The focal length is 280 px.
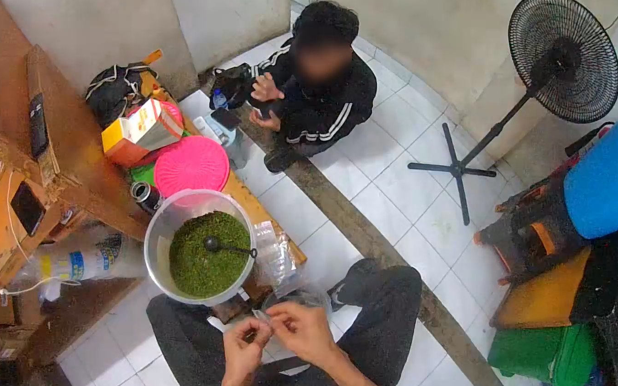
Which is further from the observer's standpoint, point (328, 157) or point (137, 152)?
point (328, 157)

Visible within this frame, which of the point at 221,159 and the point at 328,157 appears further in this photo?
the point at 328,157

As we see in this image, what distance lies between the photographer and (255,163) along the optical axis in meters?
1.451

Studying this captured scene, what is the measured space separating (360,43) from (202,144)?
4.850 feet

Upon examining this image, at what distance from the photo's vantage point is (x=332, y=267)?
3.857ft

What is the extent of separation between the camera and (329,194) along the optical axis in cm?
139.8

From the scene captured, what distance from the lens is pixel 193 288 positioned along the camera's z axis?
0.597 meters

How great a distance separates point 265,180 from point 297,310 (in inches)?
39.92

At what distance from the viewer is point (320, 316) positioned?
0.411 m

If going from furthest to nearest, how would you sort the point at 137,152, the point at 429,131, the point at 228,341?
the point at 429,131
the point at 137,152
the point at 228,341

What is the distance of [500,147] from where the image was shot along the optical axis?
58.78 inches

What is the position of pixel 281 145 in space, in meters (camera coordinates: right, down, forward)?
(-0.123, -0.218, 1.273)

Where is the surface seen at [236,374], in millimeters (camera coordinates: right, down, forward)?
(-105, 281, 362)

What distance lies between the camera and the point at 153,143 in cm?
78.8

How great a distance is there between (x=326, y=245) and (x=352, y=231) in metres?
0.149

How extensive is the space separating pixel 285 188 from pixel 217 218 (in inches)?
27.92

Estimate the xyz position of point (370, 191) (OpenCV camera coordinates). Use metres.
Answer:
(0.313, -0.010, 1.418)

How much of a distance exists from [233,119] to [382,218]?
0.920m

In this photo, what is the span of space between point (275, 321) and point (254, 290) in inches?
12.89

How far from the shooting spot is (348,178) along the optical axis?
1449 millimetres

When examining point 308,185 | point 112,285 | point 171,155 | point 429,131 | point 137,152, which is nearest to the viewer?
point 137,152

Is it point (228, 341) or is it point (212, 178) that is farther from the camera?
point (212, 178)

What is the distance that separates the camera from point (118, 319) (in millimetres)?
963
